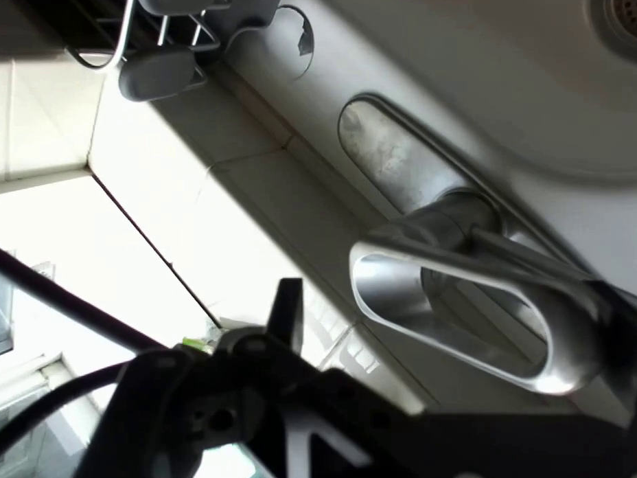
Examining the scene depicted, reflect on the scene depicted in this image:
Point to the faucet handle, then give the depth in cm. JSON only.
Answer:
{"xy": [573, 351], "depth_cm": 15.5}

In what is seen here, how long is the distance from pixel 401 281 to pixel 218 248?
0.179 m

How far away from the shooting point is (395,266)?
244mm

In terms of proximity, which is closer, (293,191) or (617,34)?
(617,34)

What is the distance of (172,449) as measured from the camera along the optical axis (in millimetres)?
88

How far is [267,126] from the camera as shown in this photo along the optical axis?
0.427m

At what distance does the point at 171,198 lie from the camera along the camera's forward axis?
0.400 meters

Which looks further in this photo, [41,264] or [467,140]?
[41,264]

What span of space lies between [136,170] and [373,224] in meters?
0.197

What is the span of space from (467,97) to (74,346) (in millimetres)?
533

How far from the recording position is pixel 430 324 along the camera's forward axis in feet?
0.794

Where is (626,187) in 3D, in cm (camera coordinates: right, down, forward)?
(17.4, -2.9, 27.8)

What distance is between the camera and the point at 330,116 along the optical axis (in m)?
0.387

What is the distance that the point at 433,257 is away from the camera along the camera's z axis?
0.721 ft

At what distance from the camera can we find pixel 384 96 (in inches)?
13.93

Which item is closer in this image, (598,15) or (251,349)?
(251,349)

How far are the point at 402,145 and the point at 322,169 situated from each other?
0.079 m

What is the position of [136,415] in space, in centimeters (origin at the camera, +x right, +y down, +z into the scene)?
(-3.3, 3.2, 9.3)
